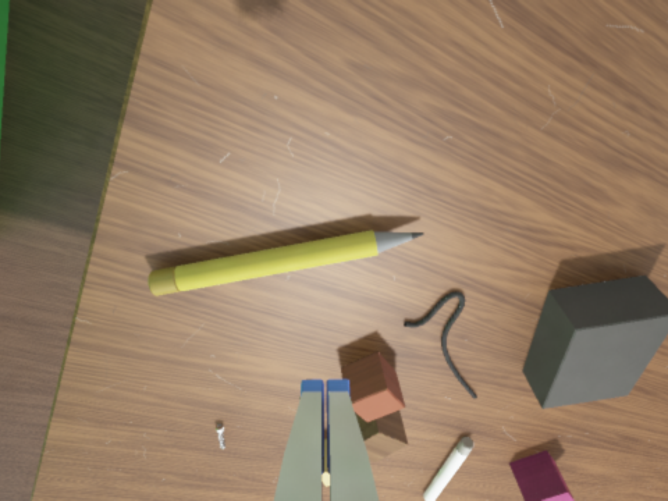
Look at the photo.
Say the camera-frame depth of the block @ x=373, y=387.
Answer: Approx. 0.271 m
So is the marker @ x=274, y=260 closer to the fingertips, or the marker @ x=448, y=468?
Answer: The marker @ x=274, y=260
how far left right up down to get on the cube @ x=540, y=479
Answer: Right: 0.206 m / down: 0.290 m
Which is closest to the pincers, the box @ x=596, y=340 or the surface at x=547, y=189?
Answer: The surface at x=547, y=189
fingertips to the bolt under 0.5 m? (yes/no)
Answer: Yes
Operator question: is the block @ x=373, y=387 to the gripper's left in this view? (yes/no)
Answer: No
